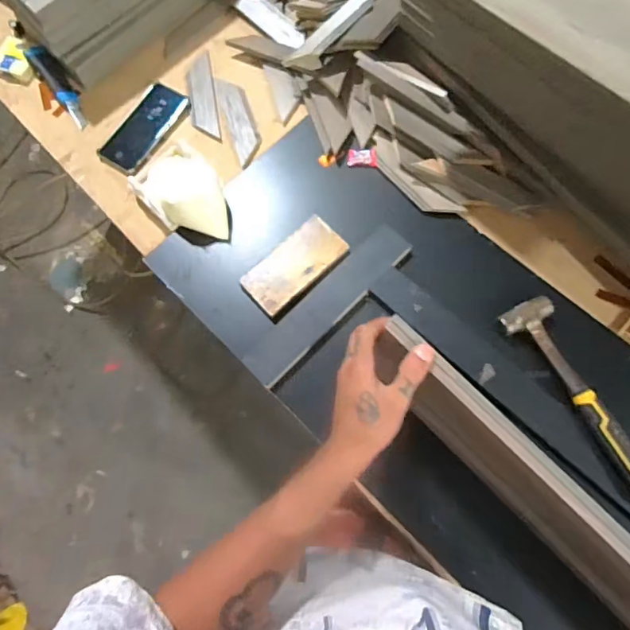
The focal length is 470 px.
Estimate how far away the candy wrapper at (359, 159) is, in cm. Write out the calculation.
Edges: (346, 158), (376, 158)
True span parallel to the image plane ≈ 4.8 cm
Span in the image = 376 - 346 = 30 px
Depth = focal length × true span / span in the image = 470 × 4.8 / 30 = 75.2 cm
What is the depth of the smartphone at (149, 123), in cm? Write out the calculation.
Edges: (176, 91), (113, 166)
True span parallel to the image plane ≈ 16.4 cm
Span in the image = √((176 - 113)² + (166 - 91)²) = 98 px
Depth = focal length × true span / span in the image = 470 × 16.4 / 98 = 78.7 cm
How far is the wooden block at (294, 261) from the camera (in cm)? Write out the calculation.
Edges: (254, 301), (334, 231)
True span parallel to the image plane ≈ 15.5 cm
Span in the image = √((334 - 254)² + (301 - 231)²) = 106 px
Depth = focal length × true span / span in the image = 470 × 15.5 / 106 = 68.7 cm
